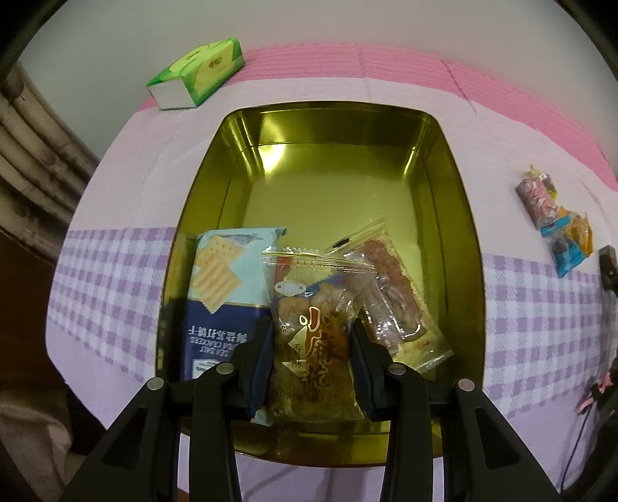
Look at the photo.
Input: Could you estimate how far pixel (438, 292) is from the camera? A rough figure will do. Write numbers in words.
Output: fifteen centimetres
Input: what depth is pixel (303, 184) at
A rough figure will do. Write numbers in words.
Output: eighteen centimetres
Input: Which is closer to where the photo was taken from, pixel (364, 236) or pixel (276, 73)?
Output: pixel (364, 236)
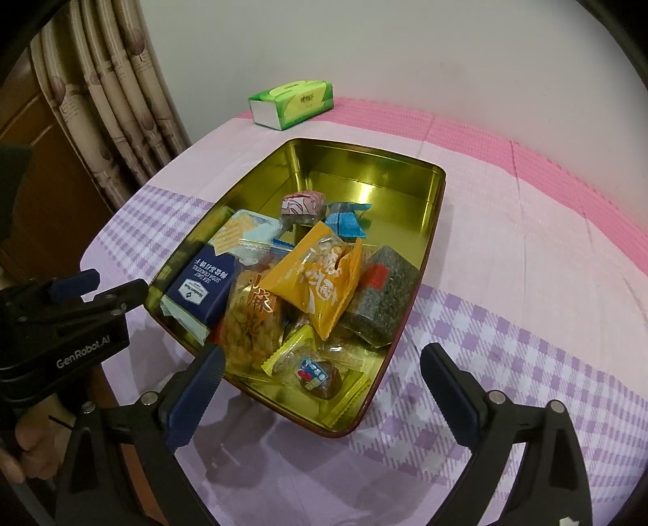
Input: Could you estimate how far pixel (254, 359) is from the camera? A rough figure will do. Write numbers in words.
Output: fourteen centimetres
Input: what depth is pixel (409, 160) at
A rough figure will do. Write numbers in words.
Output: twenty centimetres
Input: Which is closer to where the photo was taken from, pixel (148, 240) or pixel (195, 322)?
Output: pixel (195, 322)
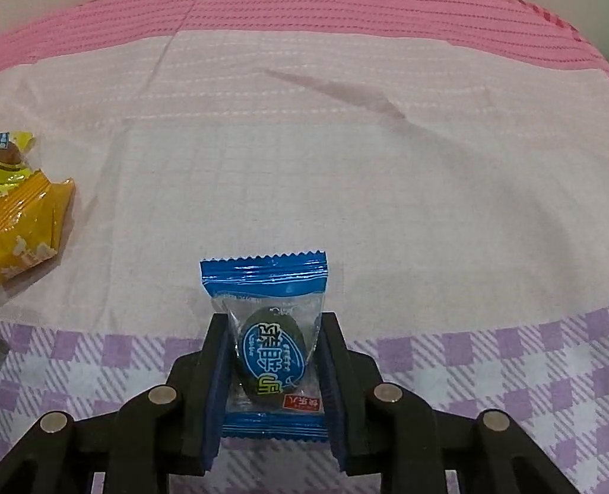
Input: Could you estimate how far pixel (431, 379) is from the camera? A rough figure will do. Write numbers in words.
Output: twelve centimetres
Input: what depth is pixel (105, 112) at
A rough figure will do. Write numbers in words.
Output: eighteen centimetres
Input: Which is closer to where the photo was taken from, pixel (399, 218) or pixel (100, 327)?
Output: pixel (100, 327)
